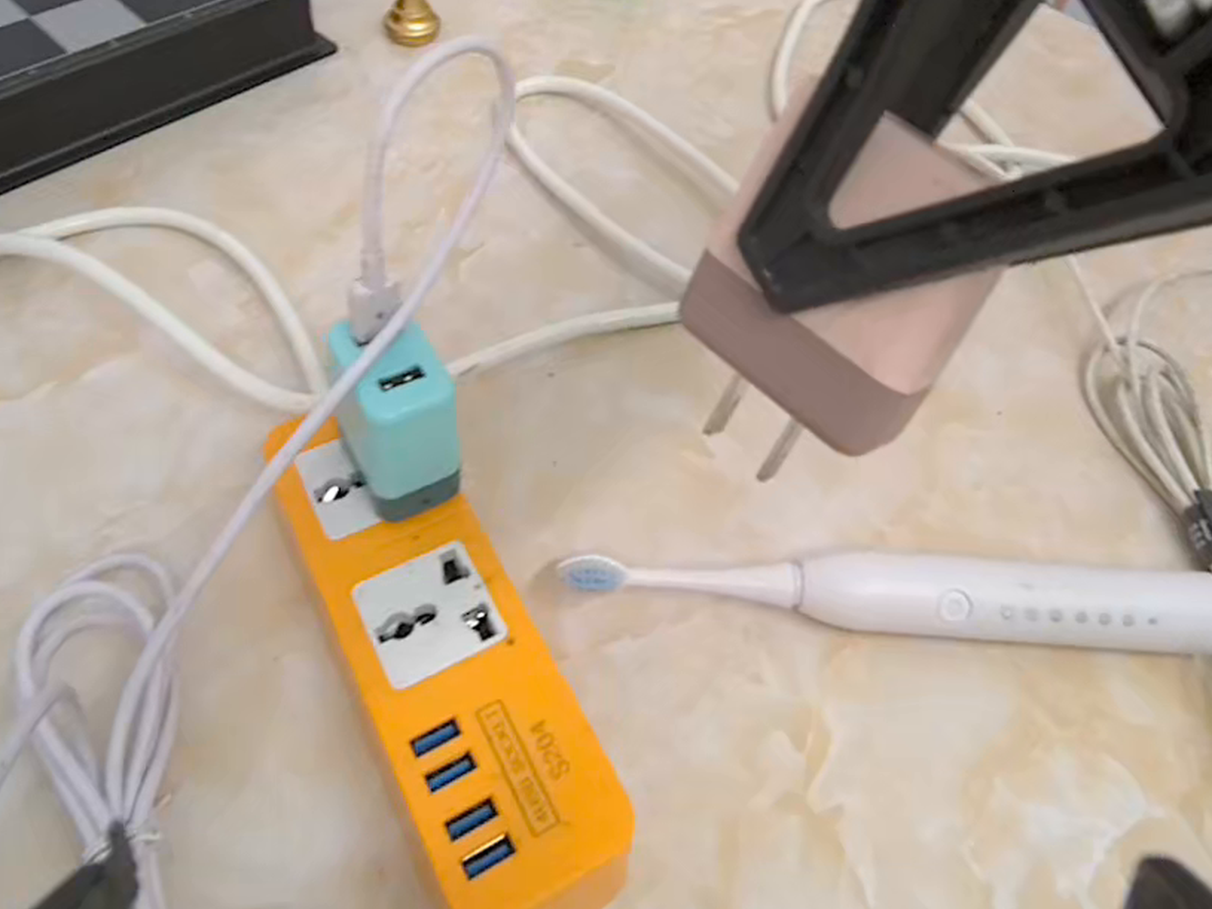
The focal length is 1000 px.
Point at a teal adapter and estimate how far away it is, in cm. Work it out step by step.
Location: (397, 426)
Edge pixels: (376, 367), (443, 500)
Apparent span = √((443 - 376)² + (500 - 367)²) = 149 px
Physical span ≈ 4.3 cm
Distance = focal length × physical span / apparent span = 1000 × 4.3 / 149 = 28.9 cm
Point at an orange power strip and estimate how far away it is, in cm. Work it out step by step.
Location: (576, 827)
Edge pixels: (362, 718), (547, 645)
Apparent span = √((547 - 362)² + (718 - 645)²) = 199 px
Physical span ≈ 5.0 cm
Distance = focal length × physical span / apparent span = 1000 × 5.0 / 199 = 25.1 cm
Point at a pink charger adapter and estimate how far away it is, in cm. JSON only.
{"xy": [843, 351], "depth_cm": 15.2}
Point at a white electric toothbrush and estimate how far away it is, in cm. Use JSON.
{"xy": [1000, 604], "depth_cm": 30.6}
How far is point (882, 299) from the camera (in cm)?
15.0
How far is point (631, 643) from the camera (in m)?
0.31
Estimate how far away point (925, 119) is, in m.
0.17
